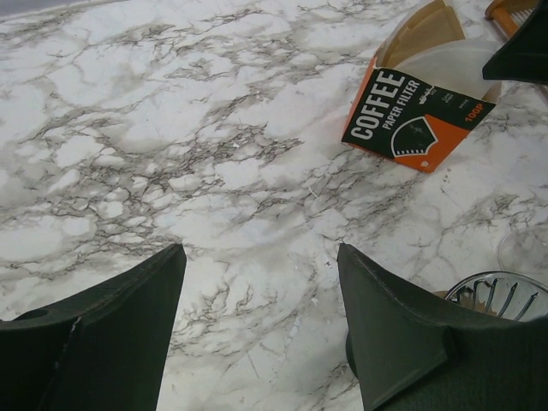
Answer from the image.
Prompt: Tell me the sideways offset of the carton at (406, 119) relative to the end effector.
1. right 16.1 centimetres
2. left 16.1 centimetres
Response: 1

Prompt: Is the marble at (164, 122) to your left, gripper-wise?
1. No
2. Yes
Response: 2

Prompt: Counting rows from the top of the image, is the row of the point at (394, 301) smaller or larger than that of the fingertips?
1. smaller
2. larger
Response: 2

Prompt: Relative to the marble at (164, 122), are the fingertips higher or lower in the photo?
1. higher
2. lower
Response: 2

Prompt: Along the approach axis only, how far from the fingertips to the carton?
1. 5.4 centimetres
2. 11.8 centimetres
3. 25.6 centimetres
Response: 3

